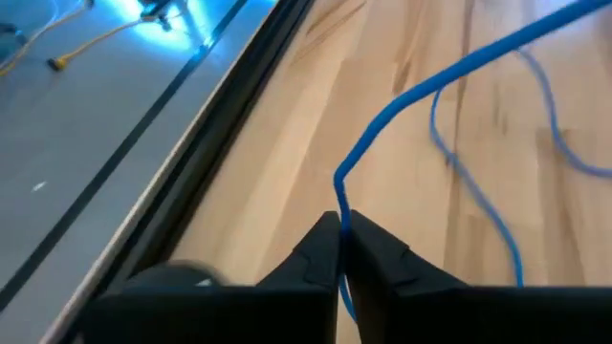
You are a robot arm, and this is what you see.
**Range to the point at column 171, row 175 (cm)? No need to be exact.**
~19 cm.

**Figure out whether the point at column 550, row 217 or the point at column 464, row 123 is nearer the camera.**
The point at column 550, row 217.

**What's the distance to the point at column 32, row 42 from the camera position (cm)? No need to be exact.**
~229 cm.

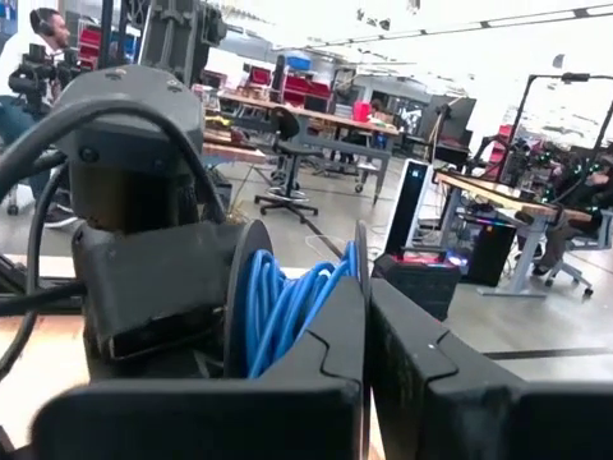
**Range to the point at column 515, row 248 (cm)? No need to be exact.**
~330 cm.

**Figure out whether the point at column 406, row 432 or the point at column 522, row 201 is nearer the camera.**
The point at column 406, row 432.

**What's the distance to the point at column 525, row 417 from the camera position (cm)? No need to be exact.**
~3 cm.

